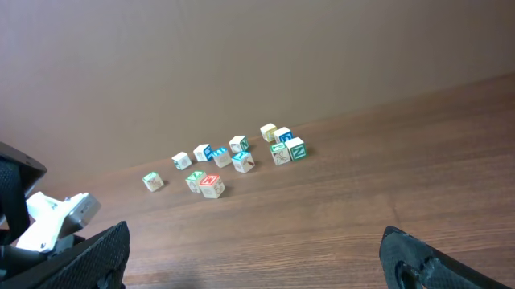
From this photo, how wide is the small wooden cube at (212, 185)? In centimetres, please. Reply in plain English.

For the small wooden cube at (212, 185), the width is 3.9 cm.

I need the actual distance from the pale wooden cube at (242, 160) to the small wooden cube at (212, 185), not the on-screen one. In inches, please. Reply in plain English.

Measured in 3D, the distance from the pale wooden cube at (242, 160) to the small wooden cube at (212, 185) is 3.1 in.

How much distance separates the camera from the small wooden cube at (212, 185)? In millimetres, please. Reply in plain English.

The distance from the camera to the small wooden cube at (212, 185) is 453 mm.

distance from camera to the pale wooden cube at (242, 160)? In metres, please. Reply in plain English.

Relative to the camera, the pale wooden cube at (242, 160) sits at a depth of 0.498 m.

